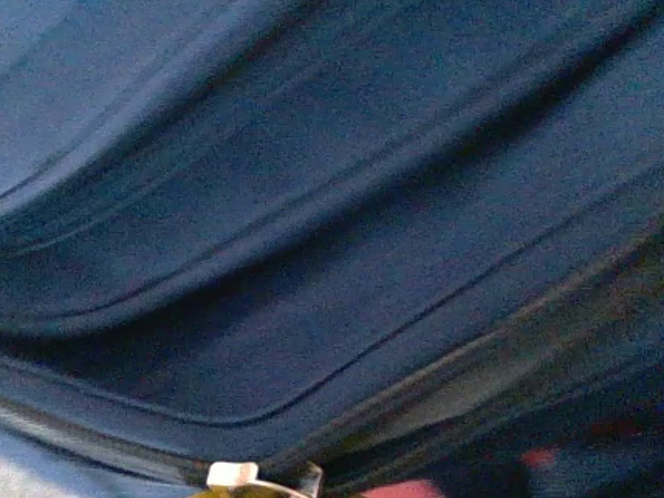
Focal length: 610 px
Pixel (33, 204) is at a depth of 0.12 m.
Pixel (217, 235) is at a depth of 0.11 m.
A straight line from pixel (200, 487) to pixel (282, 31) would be 0.07 m long.
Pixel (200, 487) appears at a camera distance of 0.08 m.
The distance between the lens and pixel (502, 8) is 0.10 m.
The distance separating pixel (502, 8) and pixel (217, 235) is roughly 0.06 m.
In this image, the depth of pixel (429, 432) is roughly 0.09 m.
